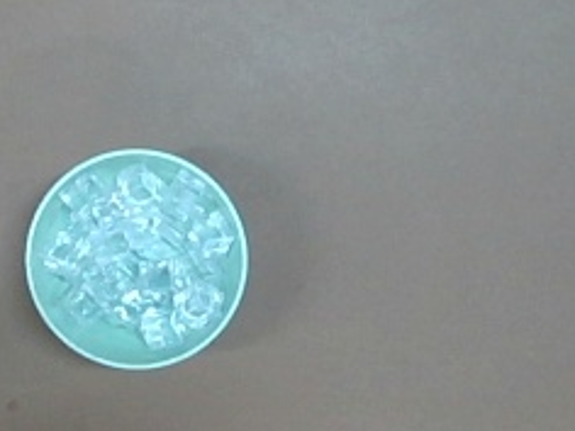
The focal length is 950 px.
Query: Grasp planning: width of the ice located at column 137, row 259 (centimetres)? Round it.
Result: ~10 centimetres
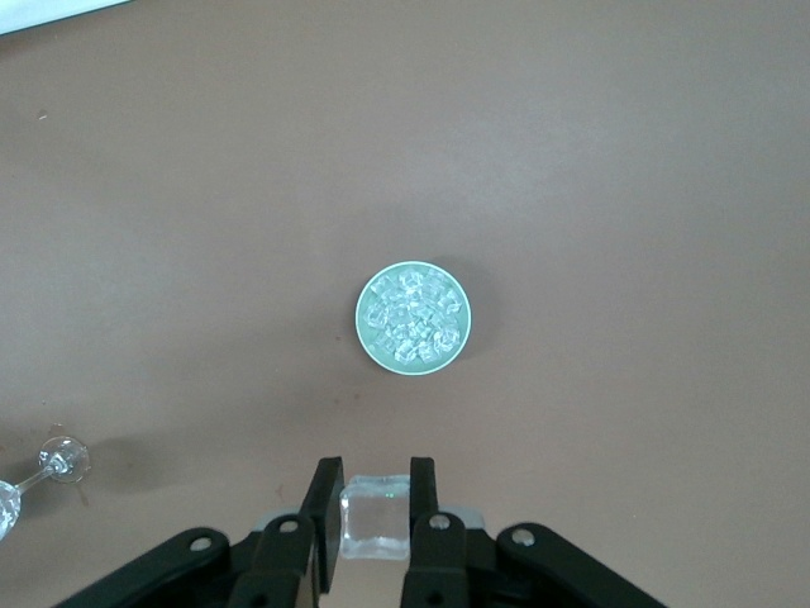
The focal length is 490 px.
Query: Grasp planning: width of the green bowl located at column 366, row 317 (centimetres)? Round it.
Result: ~14 centimetres
